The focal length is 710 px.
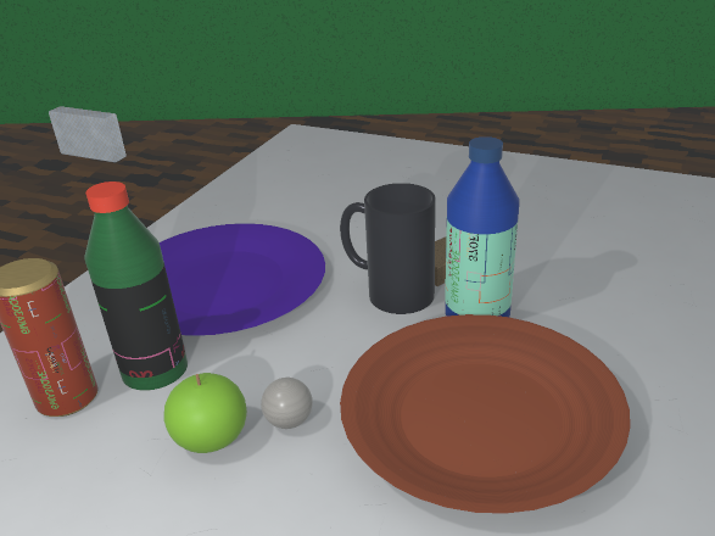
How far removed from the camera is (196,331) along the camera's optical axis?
70.1cm

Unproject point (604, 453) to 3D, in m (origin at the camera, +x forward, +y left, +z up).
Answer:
(0.530, -0.188, -0.142)

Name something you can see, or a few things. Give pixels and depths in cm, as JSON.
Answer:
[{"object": "bottle", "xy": [481, 235], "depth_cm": 64.5}, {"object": "can", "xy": [43, 335], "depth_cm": 58.3}, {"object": "mug", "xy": [396, 246], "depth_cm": 69.0}, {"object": "plate", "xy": [239, 275], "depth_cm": 80.4}]

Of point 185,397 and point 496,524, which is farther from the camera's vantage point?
point 185,397

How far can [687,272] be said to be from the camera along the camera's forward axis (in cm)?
77.1

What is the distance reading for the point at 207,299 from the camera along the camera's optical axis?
768 millimetres

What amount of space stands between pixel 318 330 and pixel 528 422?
0.765 ft

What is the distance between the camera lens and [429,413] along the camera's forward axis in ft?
1.970

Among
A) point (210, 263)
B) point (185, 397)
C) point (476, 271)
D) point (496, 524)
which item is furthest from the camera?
point (210, 263)

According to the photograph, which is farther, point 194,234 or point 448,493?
point 194,234

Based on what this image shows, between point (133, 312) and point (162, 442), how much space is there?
0.112 metres

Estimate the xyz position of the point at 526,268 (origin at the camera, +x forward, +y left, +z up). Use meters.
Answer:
(0.794, -0.191, -0.001)

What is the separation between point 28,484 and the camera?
56.6cm

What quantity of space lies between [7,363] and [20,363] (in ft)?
0.377

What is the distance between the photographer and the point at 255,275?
803 millimetres

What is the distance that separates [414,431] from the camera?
583 millimetres

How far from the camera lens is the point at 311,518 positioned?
1.708ft

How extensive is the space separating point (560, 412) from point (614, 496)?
90 millimetres
